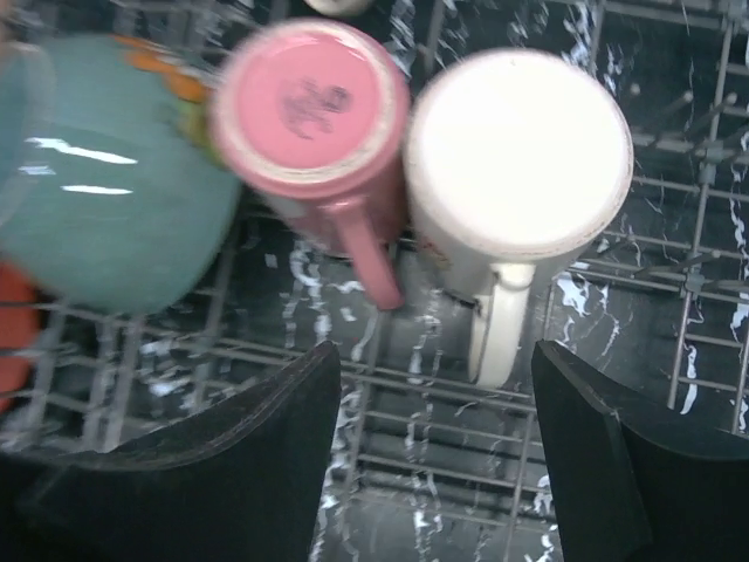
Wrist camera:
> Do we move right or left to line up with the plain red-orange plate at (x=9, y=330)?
Left
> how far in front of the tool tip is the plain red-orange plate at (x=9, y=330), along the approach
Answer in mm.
129 mm
